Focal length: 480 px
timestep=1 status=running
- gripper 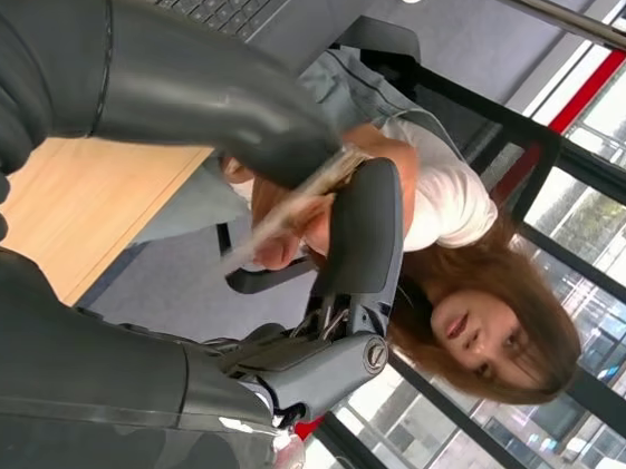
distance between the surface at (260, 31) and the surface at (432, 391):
237.7 cm
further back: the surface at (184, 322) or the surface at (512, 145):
The surface at (184, 322)
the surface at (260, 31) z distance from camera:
56.5 cm
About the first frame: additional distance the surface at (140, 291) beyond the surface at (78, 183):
139.9 cm
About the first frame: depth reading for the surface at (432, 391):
255.9 cm
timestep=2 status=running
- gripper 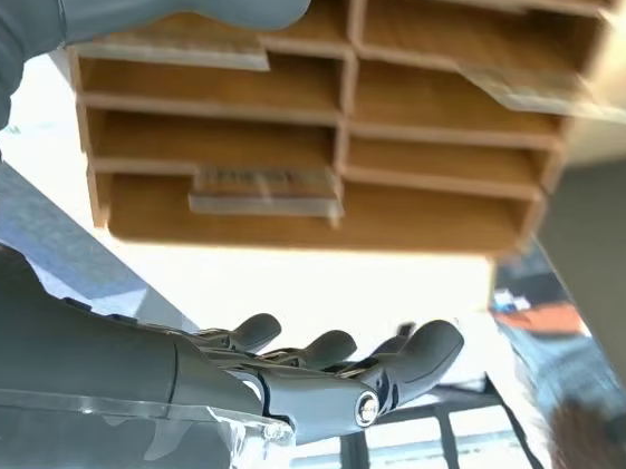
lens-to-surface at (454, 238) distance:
23.4 cm
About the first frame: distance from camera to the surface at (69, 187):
50.9 cm
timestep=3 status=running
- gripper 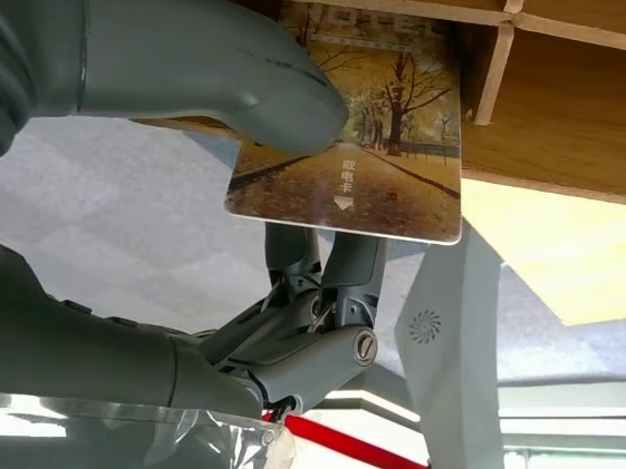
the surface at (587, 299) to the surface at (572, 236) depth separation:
7.0 cm
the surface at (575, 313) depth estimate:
45.5 cm
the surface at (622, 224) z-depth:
33.5 cm
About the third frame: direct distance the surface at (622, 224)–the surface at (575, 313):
15.1 cm
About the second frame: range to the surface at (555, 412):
81.9 cm
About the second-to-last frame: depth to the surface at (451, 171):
22.2 cm
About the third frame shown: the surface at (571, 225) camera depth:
34.8 cm
